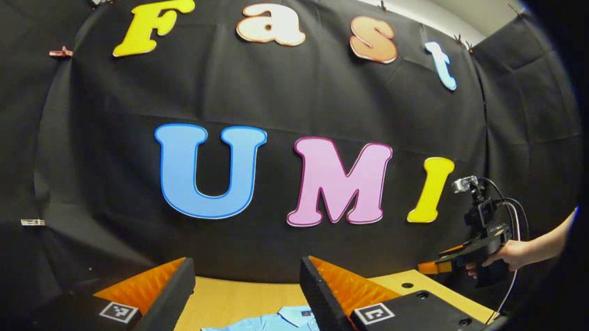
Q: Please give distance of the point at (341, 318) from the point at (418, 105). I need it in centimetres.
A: 88.2
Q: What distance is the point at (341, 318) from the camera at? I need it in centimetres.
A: 7.1
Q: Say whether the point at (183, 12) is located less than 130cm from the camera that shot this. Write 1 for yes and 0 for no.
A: 1
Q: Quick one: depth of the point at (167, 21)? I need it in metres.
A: 0.563
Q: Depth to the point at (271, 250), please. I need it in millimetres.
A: 699
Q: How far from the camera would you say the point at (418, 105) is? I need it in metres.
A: 0.741
